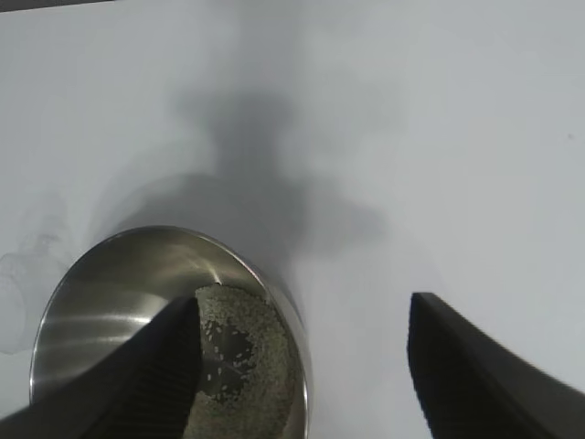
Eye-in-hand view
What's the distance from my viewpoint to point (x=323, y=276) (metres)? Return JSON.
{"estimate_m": 0.352}

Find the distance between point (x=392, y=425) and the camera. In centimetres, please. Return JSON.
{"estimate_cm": 32.1}

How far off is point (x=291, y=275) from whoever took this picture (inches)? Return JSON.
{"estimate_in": 14.2}

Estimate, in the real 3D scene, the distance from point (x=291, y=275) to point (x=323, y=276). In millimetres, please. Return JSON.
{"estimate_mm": 25}

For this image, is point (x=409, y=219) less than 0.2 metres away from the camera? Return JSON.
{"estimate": false}

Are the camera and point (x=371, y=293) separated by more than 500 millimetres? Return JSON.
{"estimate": false}

